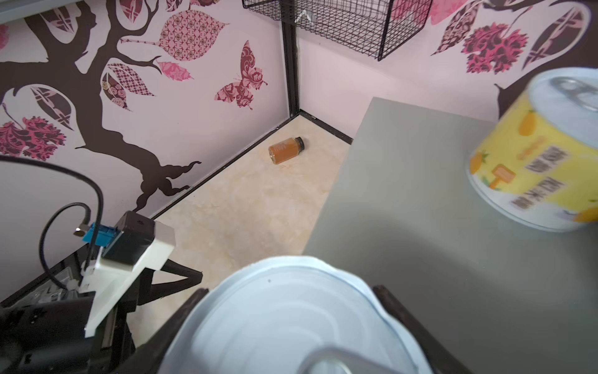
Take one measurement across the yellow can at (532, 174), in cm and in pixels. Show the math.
Physical size ≈ 9.0 cm
Opposite edges: (532, 78), (532, 227)
Size in the image = 227 - 78 = 149 px
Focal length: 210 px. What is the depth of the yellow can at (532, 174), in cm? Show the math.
Distance = focal length * physical size / size in the image = 210 * 9.0 / 149 = 12.7 cm
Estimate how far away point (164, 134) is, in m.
0.550
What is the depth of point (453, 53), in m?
0.410
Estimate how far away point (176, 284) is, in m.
0.281
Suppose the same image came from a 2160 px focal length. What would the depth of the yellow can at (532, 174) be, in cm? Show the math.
Distance = focal length * physical size / size in the image = 2160 * 9.0 / 149 = 130.5 cm
